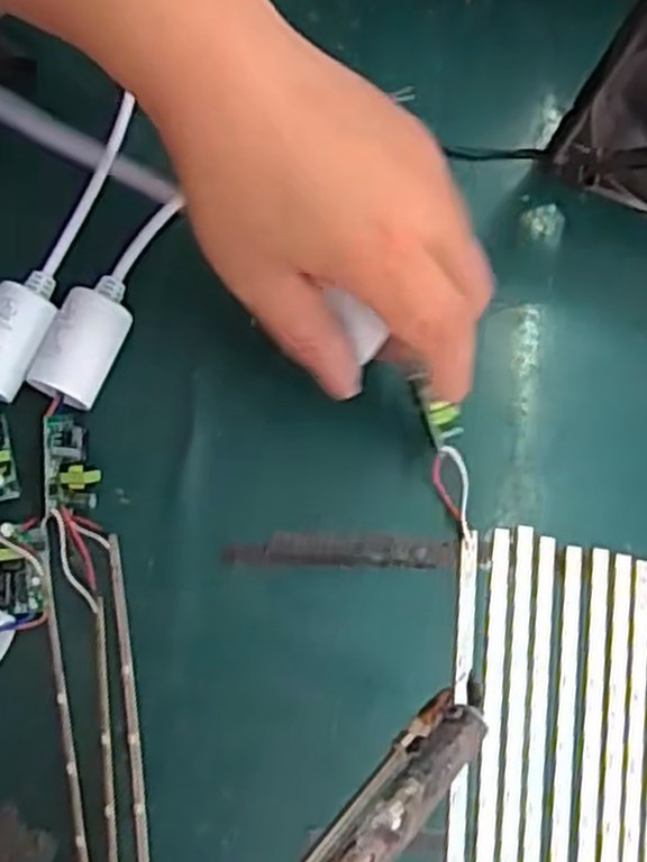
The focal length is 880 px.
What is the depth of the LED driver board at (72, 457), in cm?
34.4
